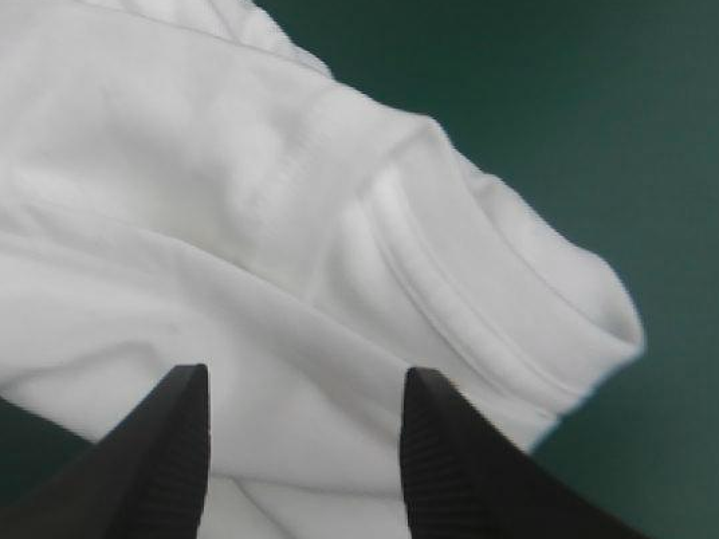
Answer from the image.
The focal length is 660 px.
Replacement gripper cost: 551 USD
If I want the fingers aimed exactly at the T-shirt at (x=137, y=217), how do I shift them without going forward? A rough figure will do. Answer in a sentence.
Go 2in left and 0in up.
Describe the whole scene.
A crumpled piece of white fabric lies in loose folds on a dark green surface. Two black gripper jaws reach into view from the bottom edge, in front of the cloth.
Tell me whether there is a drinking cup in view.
No, there isn't one.
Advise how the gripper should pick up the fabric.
Pinch a raised fold gently between the two jaws and lift slowly so the cloth doesn't slip or snag.
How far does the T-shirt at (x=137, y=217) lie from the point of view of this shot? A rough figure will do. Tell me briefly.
Somewhere near 8in.
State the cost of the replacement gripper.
The replacement gripper costs 551 USD.
